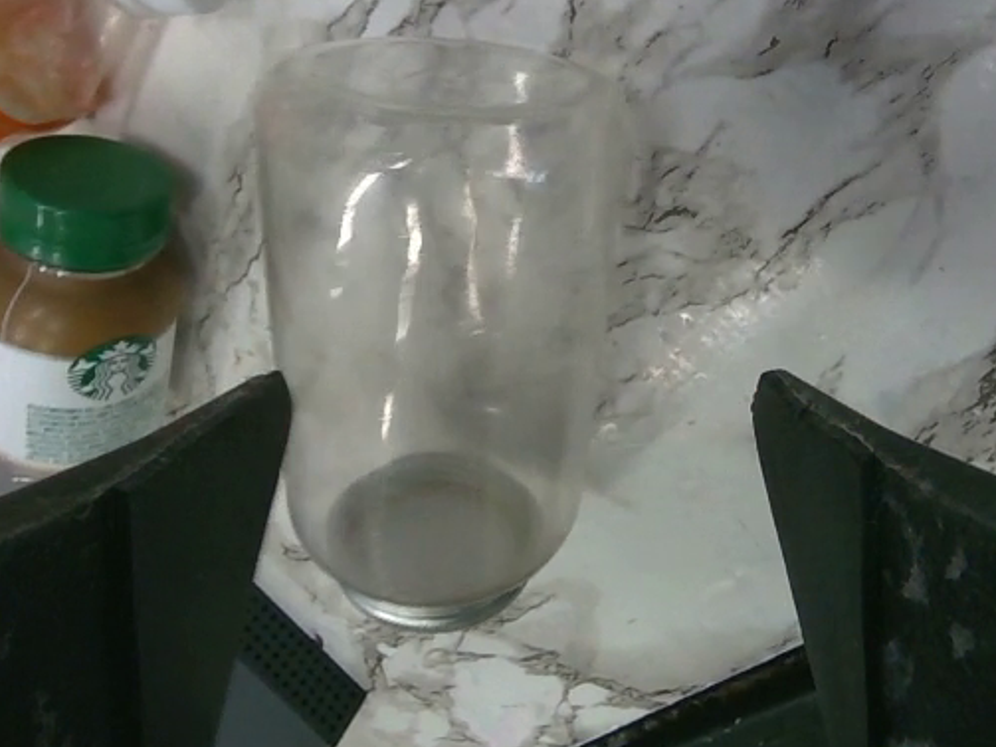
### left or right of the jaws: the green cap at (84, 201)
left

### how far away is the green cap at (84, 201) from the camera in this shot
(in mm) Just the number.
193

